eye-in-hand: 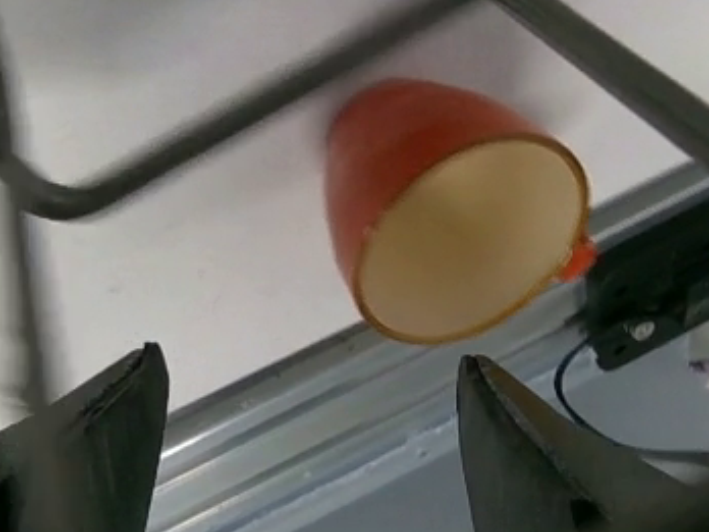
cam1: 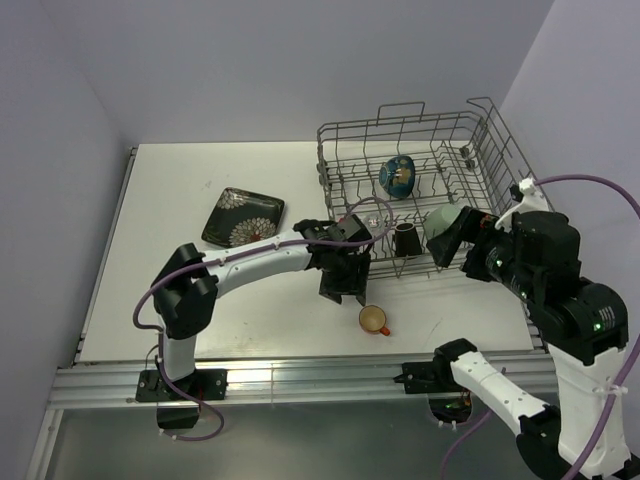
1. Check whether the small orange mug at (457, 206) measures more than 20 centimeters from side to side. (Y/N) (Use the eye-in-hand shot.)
N
